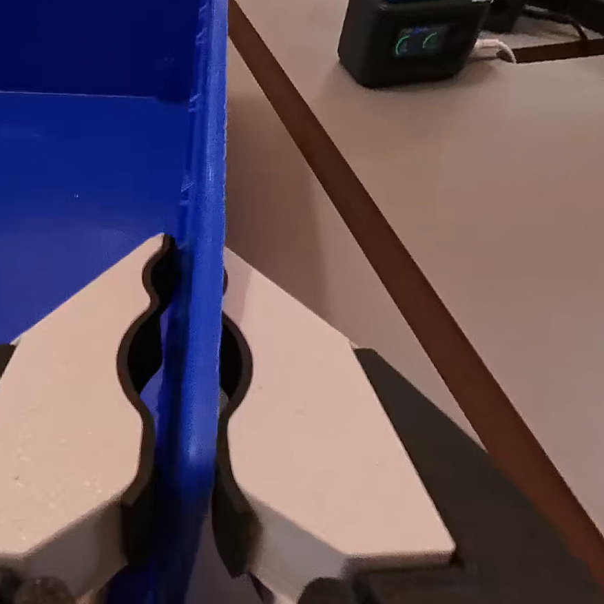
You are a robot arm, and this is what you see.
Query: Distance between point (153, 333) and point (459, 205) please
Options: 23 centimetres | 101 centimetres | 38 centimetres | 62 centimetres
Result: 23 centimetres
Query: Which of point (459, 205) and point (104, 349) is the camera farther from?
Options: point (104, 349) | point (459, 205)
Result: point (459, 205)
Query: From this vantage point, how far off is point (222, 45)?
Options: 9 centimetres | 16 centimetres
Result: 16 centimetres
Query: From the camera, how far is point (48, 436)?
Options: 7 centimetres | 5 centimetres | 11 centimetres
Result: 7 centimetres
